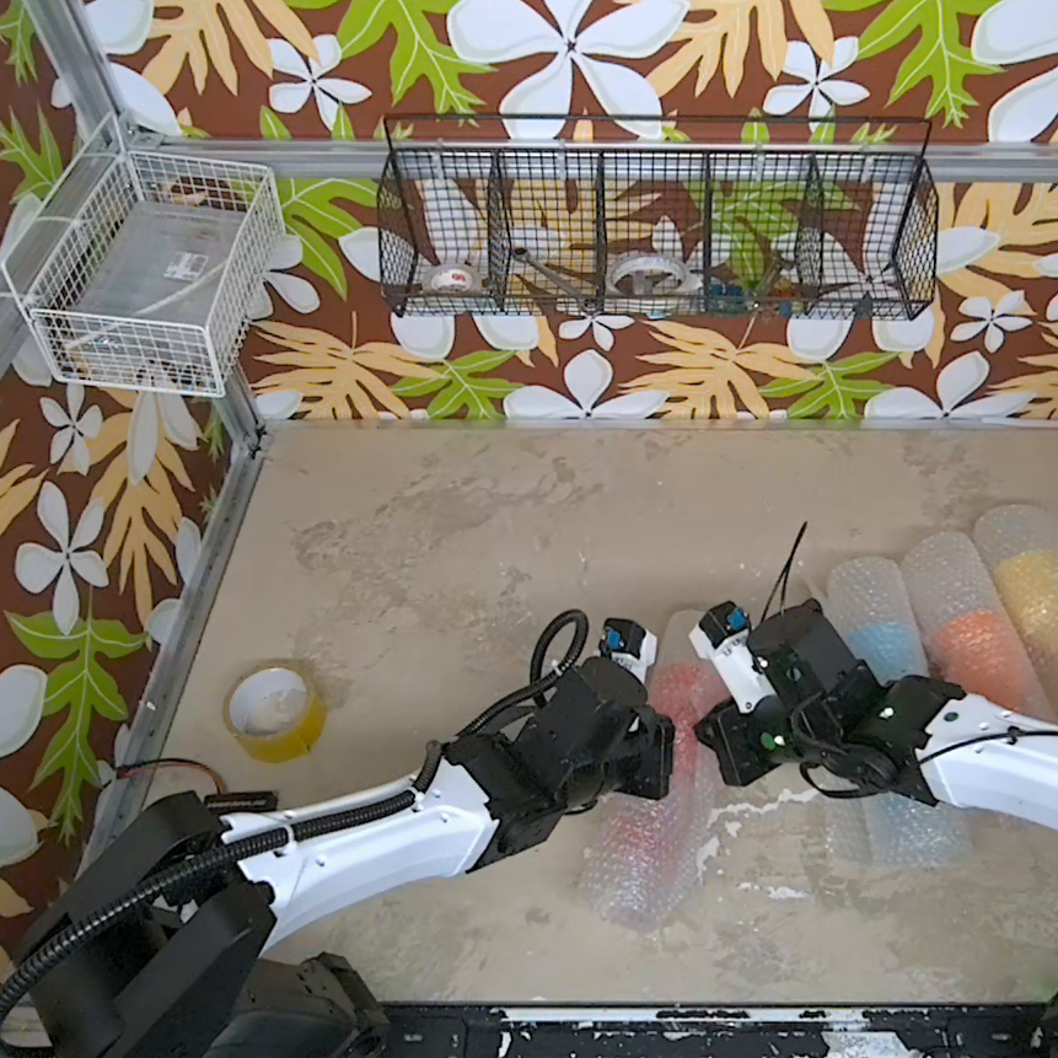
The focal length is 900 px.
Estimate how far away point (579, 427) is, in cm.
126.3
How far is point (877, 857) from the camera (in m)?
0.84
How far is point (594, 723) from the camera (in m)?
0.65
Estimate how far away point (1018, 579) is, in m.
0.99
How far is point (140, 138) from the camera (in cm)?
93.5
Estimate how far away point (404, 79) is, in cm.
90.1
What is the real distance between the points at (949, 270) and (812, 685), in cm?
64.4
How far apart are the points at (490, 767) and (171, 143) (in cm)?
75.5
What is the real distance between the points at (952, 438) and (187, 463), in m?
1.00
